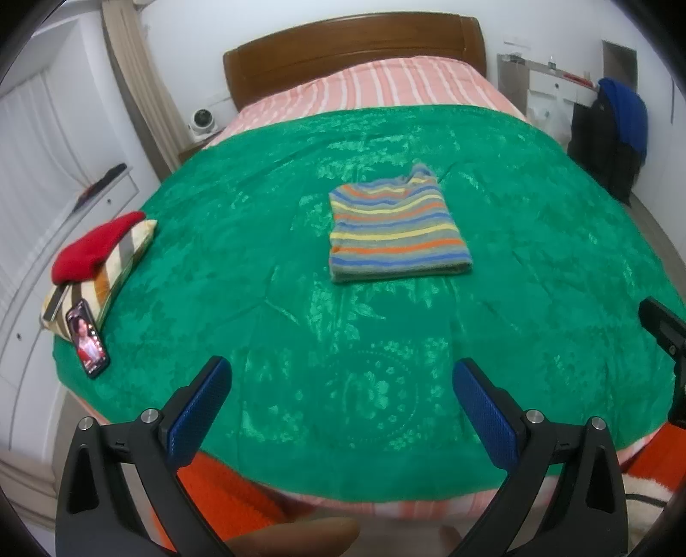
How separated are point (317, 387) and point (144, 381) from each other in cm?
25.7

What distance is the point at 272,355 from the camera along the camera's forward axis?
0.285 meters

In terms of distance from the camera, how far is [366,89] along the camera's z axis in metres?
1.116

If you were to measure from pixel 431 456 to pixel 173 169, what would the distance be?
2.384 m

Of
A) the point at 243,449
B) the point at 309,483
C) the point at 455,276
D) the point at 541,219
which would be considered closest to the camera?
the point at 309,483

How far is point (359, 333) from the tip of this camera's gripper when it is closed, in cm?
15.7

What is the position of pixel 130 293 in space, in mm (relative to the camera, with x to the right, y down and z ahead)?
(-424, 18, 414)

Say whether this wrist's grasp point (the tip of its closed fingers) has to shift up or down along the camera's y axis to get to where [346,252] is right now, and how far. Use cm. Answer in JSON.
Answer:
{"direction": "up", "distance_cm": 7.5}

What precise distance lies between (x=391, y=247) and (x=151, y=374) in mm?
377

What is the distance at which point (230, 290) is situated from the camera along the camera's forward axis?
364mm

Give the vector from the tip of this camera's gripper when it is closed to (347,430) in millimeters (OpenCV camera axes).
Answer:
(7, 102, 92)

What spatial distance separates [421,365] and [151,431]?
24.0cm

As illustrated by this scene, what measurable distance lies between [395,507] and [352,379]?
5.48 inches

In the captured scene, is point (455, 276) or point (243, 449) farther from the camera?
point (455, 276)

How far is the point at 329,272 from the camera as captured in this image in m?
0.351

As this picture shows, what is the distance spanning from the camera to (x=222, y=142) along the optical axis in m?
1.025

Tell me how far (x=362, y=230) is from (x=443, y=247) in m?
0.113

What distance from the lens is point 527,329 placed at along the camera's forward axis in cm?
24.3

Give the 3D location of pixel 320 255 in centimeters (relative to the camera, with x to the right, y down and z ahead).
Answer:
(-2.9, -4.1, 37.7)

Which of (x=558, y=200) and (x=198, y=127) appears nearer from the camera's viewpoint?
(x=558, y=200)

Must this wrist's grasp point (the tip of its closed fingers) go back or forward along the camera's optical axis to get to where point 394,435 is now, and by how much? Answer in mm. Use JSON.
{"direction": "forward", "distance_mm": 80}

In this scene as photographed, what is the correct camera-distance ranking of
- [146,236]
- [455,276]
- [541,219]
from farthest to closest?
1. [146,236]
2. [541,219]
3. [455,276]

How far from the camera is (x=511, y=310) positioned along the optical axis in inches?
10.34

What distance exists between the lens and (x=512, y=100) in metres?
1.155

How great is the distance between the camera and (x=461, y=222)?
37.3 centimetres

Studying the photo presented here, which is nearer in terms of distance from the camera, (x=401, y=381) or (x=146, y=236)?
(x=401, y=381)

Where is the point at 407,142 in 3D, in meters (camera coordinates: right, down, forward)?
(0.180, -0.380, 0.619)
